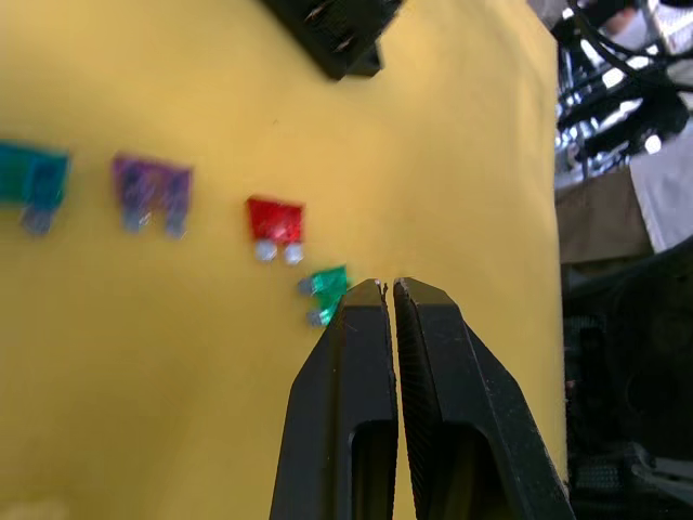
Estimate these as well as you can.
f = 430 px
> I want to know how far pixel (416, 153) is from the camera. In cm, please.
20.6 cm
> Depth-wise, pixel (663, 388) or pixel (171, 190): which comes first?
pixel (171, 190)
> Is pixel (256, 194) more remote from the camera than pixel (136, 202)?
yes
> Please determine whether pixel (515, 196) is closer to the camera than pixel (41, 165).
no
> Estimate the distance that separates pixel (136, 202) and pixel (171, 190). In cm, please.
1.1 cm
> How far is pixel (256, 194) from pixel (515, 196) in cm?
18.9 cm
